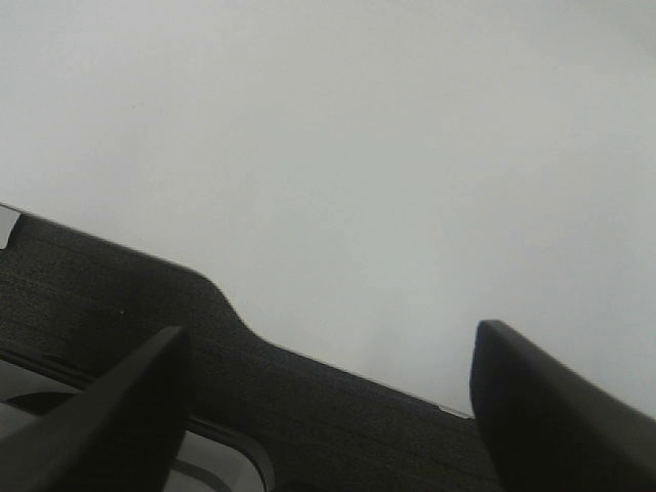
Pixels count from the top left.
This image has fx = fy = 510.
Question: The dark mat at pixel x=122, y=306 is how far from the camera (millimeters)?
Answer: 1137mm

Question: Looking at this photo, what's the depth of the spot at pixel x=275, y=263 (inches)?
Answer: 12.1in

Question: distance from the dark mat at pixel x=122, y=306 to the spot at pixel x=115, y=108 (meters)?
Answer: 0.900m

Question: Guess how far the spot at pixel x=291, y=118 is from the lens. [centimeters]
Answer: 33.1cm

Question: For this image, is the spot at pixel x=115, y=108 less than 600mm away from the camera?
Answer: yep

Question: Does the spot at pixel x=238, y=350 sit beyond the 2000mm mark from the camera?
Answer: nope

